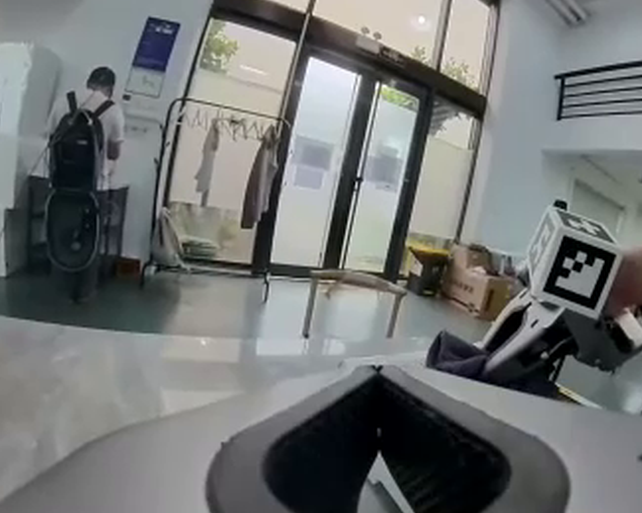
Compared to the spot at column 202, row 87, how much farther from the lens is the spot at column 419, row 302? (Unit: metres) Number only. 0.6
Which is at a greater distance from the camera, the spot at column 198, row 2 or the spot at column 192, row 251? spot at column 192, row 251
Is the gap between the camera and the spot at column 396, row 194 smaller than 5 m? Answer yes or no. Yes.
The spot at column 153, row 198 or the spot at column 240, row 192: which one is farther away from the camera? spot at column 240, row 192
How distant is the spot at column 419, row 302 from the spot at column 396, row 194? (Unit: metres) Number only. 1.2
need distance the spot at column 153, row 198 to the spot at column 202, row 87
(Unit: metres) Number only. 1.1
